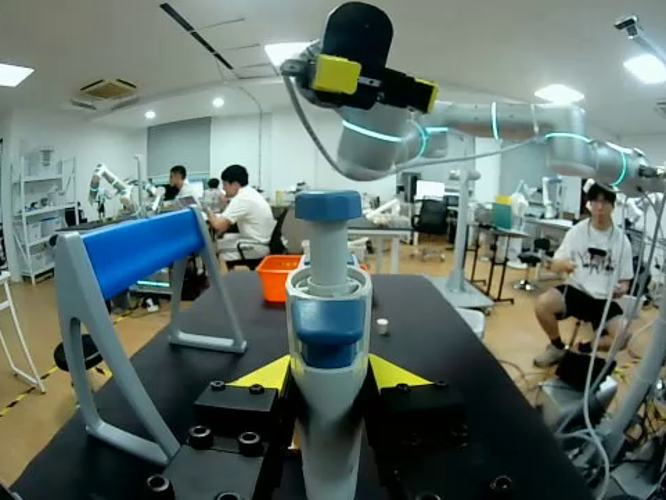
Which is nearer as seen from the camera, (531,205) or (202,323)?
(202,323)

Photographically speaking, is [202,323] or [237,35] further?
[237,35]

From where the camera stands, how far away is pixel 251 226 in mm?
2455

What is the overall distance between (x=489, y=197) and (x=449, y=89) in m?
2.811

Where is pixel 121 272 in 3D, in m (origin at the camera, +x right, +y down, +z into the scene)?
(-0.224, 0.024, 0.252)

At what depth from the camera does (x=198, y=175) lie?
5509 millimetres

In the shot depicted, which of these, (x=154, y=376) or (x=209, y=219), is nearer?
(x=154, y=376)

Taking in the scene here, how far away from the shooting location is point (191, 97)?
387.5 centimetres

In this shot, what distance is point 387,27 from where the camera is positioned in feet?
0.723

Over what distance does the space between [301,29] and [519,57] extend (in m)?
2.422

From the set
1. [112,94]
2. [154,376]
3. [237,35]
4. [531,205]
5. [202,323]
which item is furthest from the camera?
[531,205]

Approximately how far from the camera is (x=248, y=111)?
5156 millimetres

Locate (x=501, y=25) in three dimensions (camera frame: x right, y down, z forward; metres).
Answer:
(1.558, -2.044, 1.757)

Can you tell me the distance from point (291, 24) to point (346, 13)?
2.767 metres

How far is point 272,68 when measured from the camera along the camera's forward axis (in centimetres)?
330.0

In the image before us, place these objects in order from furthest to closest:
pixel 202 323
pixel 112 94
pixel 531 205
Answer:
pixel 531 205
pixel 112 94
pixel 202 323

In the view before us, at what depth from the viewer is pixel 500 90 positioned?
346.5cm

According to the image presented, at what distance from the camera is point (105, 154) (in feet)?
13.618

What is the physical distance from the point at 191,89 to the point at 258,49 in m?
1.517

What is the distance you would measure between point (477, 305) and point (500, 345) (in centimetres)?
54.0

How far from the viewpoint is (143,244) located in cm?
30.1

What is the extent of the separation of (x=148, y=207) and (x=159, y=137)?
363.4cm

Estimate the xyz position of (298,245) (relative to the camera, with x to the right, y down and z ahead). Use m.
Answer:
(-0.506, -0.060, 4.305)
